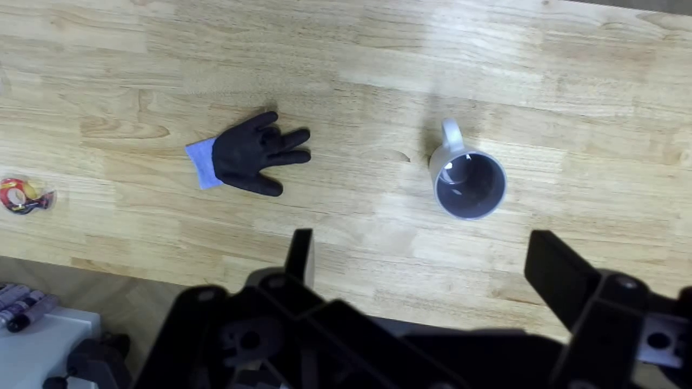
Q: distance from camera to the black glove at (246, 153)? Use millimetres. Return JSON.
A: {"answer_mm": 594}
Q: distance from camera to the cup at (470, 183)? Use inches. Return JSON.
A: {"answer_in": 22.6}
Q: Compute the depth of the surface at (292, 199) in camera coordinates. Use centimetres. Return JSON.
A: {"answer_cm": 63.0}
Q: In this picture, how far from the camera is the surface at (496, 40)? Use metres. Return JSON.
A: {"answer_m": 0.535}
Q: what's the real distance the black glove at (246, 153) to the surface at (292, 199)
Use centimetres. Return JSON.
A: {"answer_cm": 10.1}
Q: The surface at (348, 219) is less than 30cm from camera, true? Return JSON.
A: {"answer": false}
